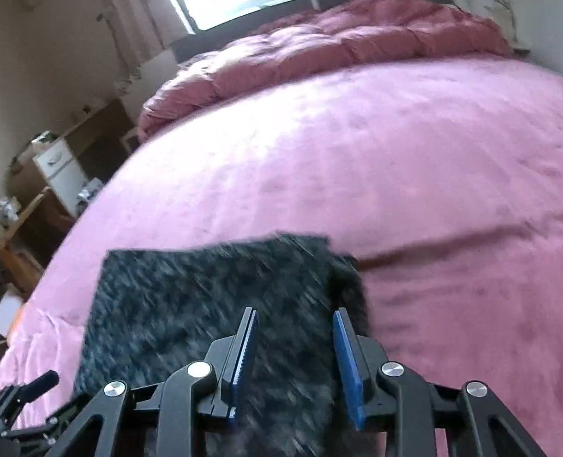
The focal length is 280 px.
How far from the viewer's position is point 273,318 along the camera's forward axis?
0.18 meters

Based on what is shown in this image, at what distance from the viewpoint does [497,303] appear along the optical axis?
6.52 inches

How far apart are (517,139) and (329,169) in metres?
0.30

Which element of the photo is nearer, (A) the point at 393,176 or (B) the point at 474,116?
(A) the point at 393,176

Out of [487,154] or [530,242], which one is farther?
[487,154]

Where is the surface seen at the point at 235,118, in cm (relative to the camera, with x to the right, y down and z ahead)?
(-12.8, -30.5, 74.1)

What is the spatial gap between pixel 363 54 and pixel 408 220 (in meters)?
0.91

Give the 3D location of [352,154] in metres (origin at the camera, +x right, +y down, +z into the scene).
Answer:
(0.099, -0.106, 0.386)

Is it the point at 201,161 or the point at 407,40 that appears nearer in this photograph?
the point at 201,161

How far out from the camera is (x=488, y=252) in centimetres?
20.0

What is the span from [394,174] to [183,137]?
662 mm

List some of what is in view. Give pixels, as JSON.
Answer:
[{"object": "pants", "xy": [205, 297]}]

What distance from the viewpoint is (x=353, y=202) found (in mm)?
304

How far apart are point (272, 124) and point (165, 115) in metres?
0.72

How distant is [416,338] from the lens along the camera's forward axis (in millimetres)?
175

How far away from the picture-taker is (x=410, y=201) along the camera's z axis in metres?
0.28

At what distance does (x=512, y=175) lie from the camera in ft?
0.84

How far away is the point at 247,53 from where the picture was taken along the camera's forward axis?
101.2cm
